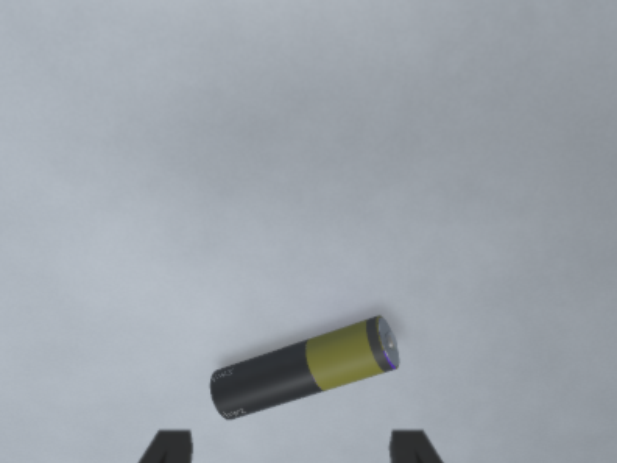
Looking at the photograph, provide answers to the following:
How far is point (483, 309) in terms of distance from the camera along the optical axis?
17.9 cm

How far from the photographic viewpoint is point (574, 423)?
21.0 centimetres

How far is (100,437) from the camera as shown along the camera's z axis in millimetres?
219

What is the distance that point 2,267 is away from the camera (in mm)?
173

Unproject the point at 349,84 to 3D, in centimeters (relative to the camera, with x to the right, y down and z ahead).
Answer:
(0.8, -2.9, 14.0)

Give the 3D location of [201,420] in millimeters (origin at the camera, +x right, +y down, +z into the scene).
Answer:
(-33, 58, 212)

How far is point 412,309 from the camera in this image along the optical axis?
18.0 cm

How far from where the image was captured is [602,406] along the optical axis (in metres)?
0.204

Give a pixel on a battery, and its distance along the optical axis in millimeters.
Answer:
[306, 368], 177 millimeters

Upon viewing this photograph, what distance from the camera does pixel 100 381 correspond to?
0.201 m

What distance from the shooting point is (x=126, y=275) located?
17.4cm
